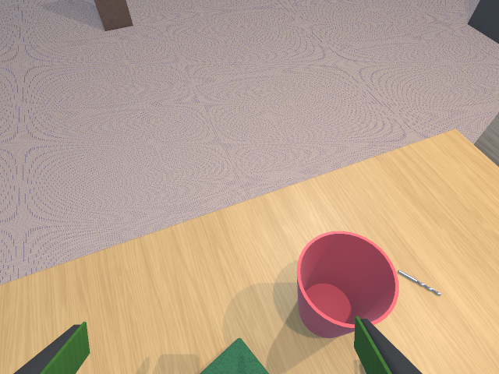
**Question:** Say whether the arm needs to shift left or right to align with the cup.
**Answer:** right

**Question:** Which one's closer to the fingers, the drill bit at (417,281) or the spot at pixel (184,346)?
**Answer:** the spot at pixel (184,346)

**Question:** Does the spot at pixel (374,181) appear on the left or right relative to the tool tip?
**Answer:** right

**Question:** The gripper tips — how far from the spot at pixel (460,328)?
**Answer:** around 15.0 in

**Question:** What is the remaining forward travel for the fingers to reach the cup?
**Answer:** around 10.2 in

